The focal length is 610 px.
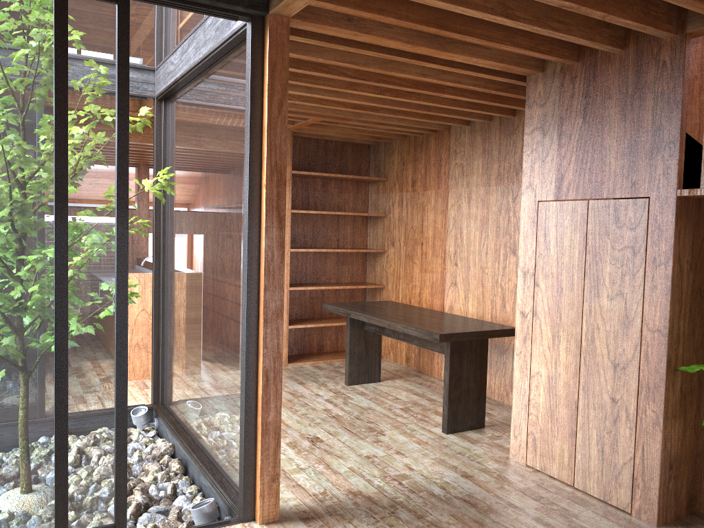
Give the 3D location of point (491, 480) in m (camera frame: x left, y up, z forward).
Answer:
(-0.72, -1.18, 3.38)

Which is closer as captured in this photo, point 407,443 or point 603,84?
point 603,84

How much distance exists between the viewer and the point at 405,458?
366 cm

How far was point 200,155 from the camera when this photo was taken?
365cm

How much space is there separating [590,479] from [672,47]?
2.18 m

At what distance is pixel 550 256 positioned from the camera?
11.3 feet

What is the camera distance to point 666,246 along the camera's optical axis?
283cm

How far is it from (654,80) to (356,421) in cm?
284

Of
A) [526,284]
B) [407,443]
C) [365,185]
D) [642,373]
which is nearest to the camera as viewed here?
[642,373]

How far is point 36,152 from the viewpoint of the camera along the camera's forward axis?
228cm

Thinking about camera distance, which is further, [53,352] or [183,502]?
[183,502]

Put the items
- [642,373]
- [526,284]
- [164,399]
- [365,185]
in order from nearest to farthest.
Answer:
[642,373] → [526,284] → [164,399] → [365,185]

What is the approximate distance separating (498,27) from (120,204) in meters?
1.95

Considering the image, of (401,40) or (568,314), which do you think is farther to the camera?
(568,314)

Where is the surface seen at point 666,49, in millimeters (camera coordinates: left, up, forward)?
(-1414, 1014, 2830)

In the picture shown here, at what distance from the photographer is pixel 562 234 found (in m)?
3.37

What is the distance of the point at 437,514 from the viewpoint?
2951 millimetres

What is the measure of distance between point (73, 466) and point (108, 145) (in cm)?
130

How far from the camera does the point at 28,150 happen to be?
7.42ft

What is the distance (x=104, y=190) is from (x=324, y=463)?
201 cm

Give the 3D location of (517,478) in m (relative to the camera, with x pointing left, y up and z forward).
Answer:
(-0.87, -1.18, 3.41)

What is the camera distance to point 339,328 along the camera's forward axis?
671 centimetres

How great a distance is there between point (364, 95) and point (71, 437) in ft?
9.91
